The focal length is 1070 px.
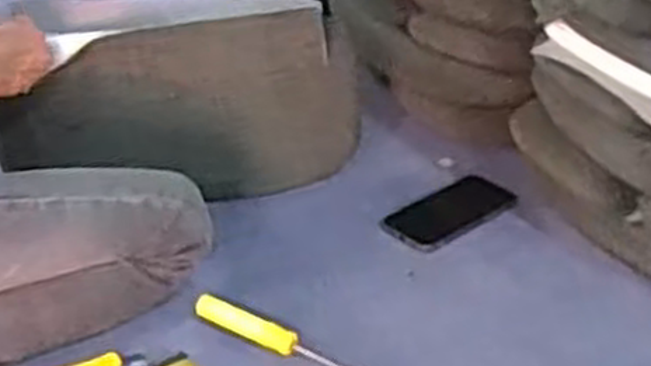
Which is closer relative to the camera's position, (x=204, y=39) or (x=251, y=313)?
(x=251, y=313)

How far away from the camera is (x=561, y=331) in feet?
3.654

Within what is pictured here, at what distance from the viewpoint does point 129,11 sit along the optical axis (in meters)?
1.283

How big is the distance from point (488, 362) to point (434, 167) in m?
0.372

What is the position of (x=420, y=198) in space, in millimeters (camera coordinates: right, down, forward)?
(118, 19, 1335)

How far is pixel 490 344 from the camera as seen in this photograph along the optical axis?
1.093 m

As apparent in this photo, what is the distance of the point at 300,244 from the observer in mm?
1233

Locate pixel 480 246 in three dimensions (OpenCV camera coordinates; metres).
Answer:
(0.177, 0.072, 1.225)

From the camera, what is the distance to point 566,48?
114.1 cm

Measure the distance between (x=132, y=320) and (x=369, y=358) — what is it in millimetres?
257

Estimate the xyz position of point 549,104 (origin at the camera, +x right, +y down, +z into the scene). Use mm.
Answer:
(250, -88, 1200)

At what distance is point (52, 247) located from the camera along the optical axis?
3.444 feet

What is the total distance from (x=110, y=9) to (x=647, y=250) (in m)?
0.683

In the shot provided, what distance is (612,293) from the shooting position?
1.166 meters

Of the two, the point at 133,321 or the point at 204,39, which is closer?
the point at 133,321

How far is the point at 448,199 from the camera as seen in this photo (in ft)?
4.402

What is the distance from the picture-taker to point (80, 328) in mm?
1095

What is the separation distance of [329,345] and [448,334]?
125 mm

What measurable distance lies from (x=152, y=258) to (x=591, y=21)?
1.673ft

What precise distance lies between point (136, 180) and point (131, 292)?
0.116 m
